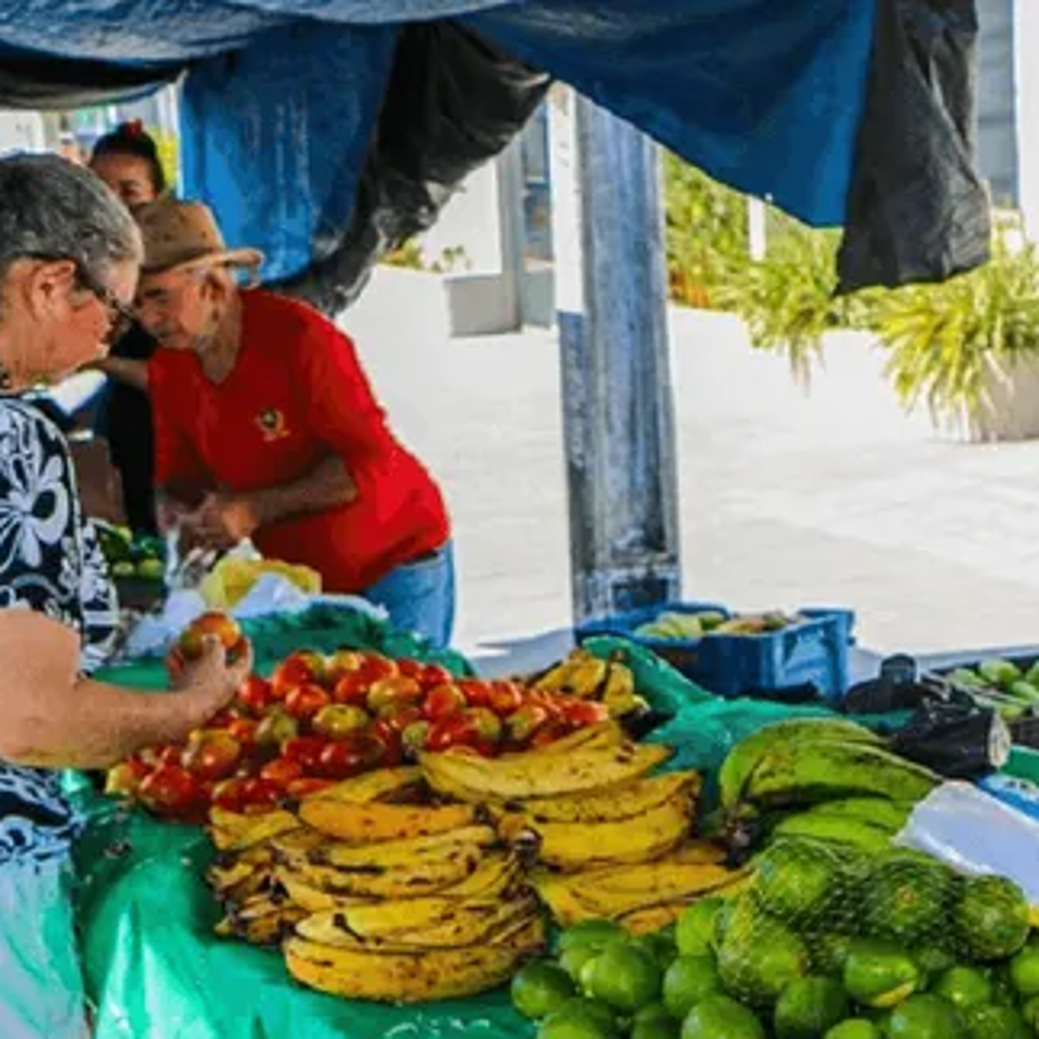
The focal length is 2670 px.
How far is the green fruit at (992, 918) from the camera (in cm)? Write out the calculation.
Edges: (988, 874), (988, 962)
True size: about 11.1 cm
Size in pixels = 962 - 874 = 88 px
Depth = focal length * true size / size in pixels = 2670 * 11.1 / 88 = 336.8 cm
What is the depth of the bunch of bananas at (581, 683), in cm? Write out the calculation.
Edges: (540, 672), (650, 709)
True size: about 23.4 cm
Size in pixels = sqrt((650 - 540)^2 + (709 - 672)^2) = 116 px
Depth = focal length * true size / size in pixels = 2670 * 23.4 / 116 = 538.6 cm
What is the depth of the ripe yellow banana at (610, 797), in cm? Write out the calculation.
Edges: (523, 815), (700, 775)
True size: about 30.2 cm
Size in pixels = sqrt((700 - 523)^2 + (815 - 775)^2) = 181 px
Depth = focal length * true size / size in pixels = 2670 * 30.2 / 181 = 445.5 cm
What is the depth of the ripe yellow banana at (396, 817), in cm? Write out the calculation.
Edges: (297, 812), (473, 822)
True size: about 29.3 cm
Size in pixels = sqrt((473 - 297)^2 + (822 - 812)^2) = 176 px
Depth = focal length * true size / size in pixels = 2670 * 29.3 / 176 = 444.5 cm
